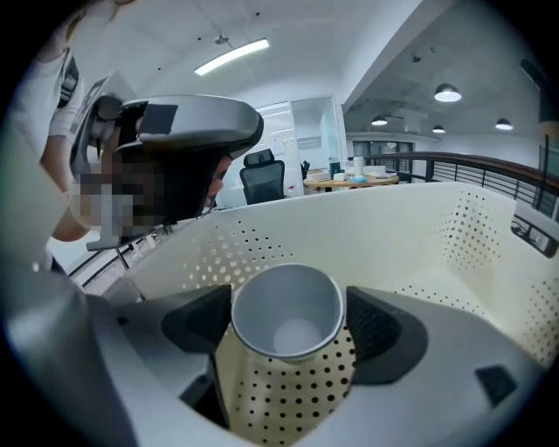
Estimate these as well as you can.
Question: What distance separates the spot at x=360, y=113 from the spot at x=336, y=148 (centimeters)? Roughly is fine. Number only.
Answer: 310

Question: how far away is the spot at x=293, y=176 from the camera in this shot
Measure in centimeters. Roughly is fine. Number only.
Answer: 280

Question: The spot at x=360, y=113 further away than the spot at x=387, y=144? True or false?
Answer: false

